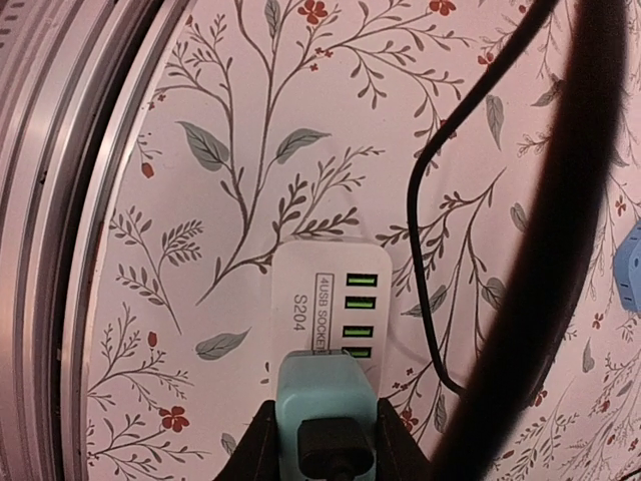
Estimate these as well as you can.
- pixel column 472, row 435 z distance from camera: 17.8 cm
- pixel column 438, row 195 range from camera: 16.7 cm
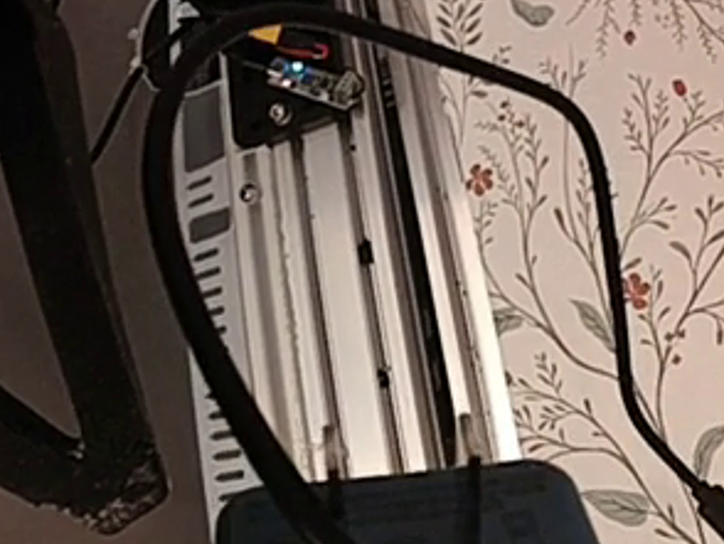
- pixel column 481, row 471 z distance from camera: 9.2 cm
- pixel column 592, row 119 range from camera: 37.9 cm
